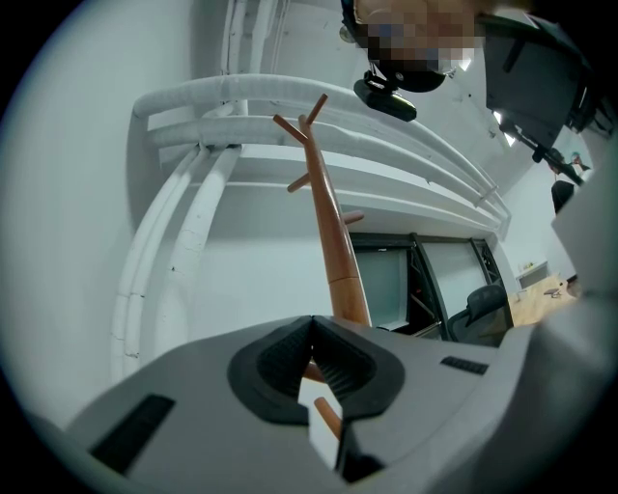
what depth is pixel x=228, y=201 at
60.5 centimetres.
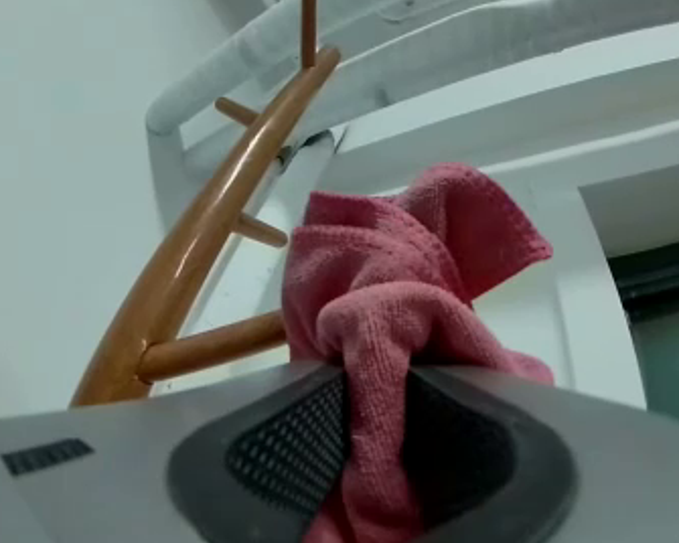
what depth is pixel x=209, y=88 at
58.2 centimetres.
